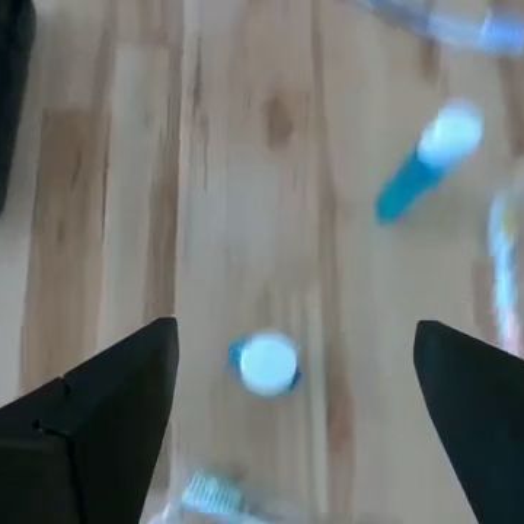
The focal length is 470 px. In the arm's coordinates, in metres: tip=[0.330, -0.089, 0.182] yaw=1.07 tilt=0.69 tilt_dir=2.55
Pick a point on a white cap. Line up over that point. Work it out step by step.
White cap: at (270, 351)
Spot straight below the gripper: (267, 382)
Error right in the image ~ 0.000 m
Error up in the image ~ 0.012 m
Image right, in the arm's axes = (cos(yaw), sin(yaw)) = (cos(1.07), sin(1.07)) = (0.480, 0.877)
Image up, in the arm's axes = (-sin(yaw), cos(yaw)) = (-0.877, 0.480)
Move = error right * image right + error up * image up = 0.000 * (0.480, 0.877) + 0.012 * (-0.877, 0.480) = (-0.011, 0.006) m
Goal = tip + move = (0.330, -0.089) + (-0.011, 0.006) = (0.319, -0.083) m
Distance to move = sqrt((-0.011)**2 + 0.006**2) = 0.013 m
Lined up to begin with (within 0.02 m)? 0.013 < 0.02, so yes
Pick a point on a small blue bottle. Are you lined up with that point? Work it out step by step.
Small blue bottle: at (450, 139)
Spot straight below the gripper: (267, 382)
Error right in the image ~ 0.083 m
Error up in the image ~ 0.107 m
Image right, in the arm's axes = (cos(yaw), sin(yaw)) = (cos(1.07), sin(1.07)) = (0.480, 0.877)
Image up, in the arm's axes = (-sin(yaw), cos(yaw)) = (-0.877, 0.480)
Move = error right * image right + error up * image up = 0.083 * (0.480, 0.877) + 0.107 * (-0.877, 0.480) = (-0.054, 0.124) m
Goal = tip + move = (0.330, -0.089) + (-0.054, 0.124) = (0.276, 0.035) m
Distance to move = sqrt((-0.054)**2 + 0.124**2) = 0.135 m
Lined up (within 0.02 m)? 0.135 >= 0.02, so no
